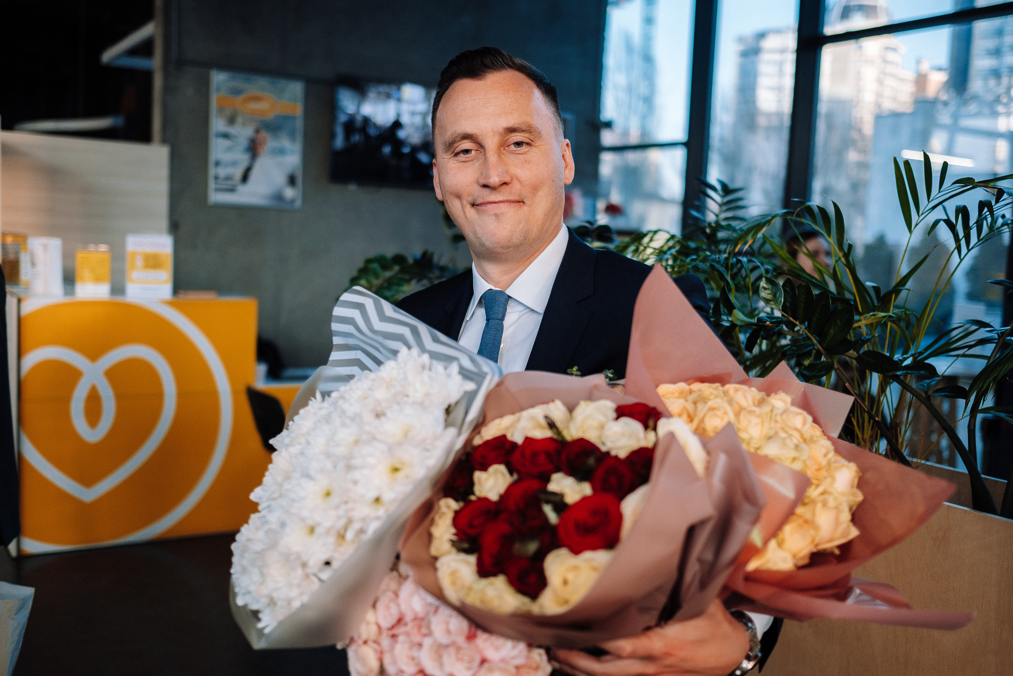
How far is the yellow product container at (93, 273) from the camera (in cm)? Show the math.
Edges: (93, 244), (93, 296)
True size ≈ 24.6 cm
Size in the image = 296 - 244 = 52 px
Focal length ≈ 990 px
Distance from the camera = focal length · true size / size in the image = 990 · 24.6 / 52 = 468.3 cm
